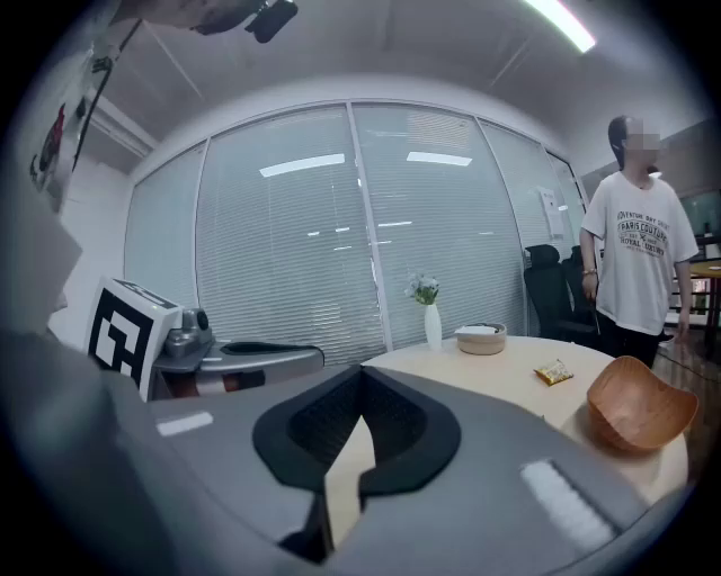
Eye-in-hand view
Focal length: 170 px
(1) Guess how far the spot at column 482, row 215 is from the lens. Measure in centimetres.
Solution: 95.1 centimetres
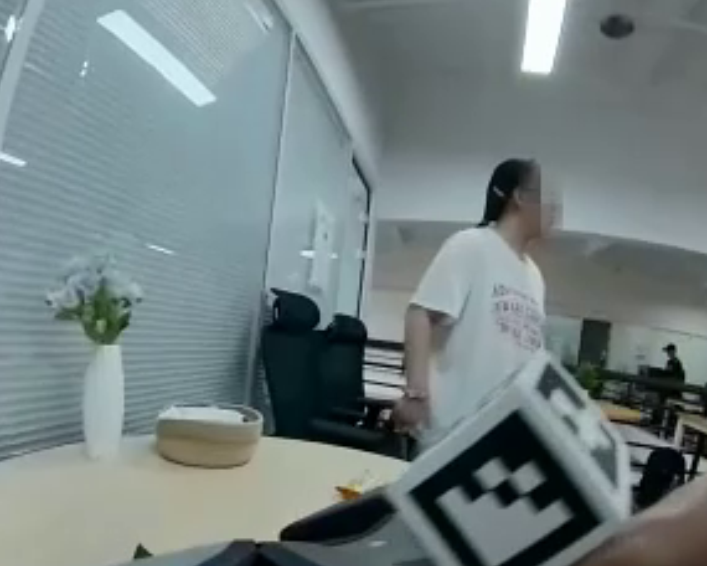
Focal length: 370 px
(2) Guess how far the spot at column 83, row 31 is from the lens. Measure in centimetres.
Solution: 61.8 centimetres
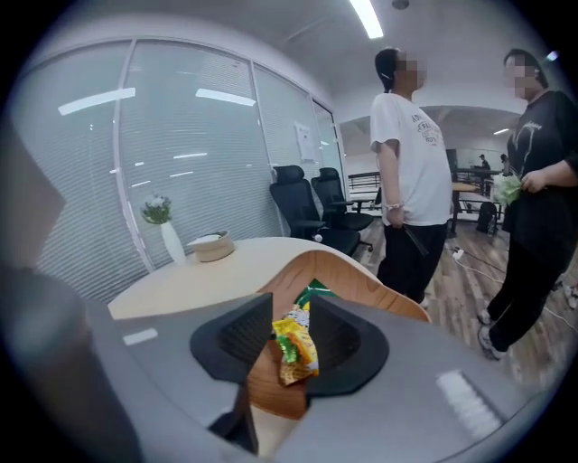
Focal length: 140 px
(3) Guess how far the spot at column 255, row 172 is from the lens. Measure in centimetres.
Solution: 108.8 centimetres
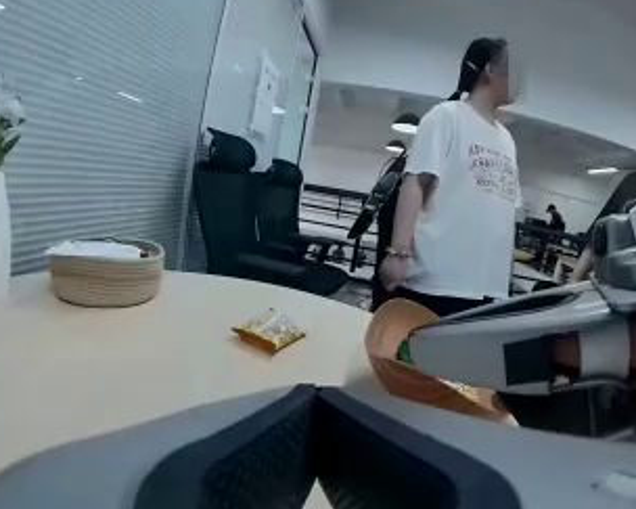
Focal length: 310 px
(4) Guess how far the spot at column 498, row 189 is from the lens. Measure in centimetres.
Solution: 102.3 centimetres
